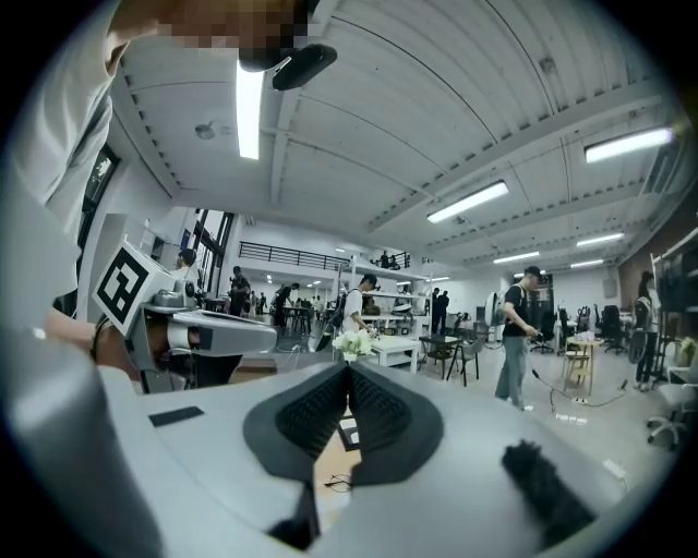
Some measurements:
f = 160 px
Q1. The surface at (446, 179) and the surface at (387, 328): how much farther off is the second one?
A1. roughly 0.61m

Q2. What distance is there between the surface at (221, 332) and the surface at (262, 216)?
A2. roughly 3.12m

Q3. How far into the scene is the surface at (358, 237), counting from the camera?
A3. roughly 3.37m

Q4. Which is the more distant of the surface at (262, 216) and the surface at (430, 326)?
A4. the surface at (430, 326)

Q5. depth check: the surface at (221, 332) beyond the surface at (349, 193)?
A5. no

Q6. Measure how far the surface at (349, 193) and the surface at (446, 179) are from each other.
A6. roughly 1.42m

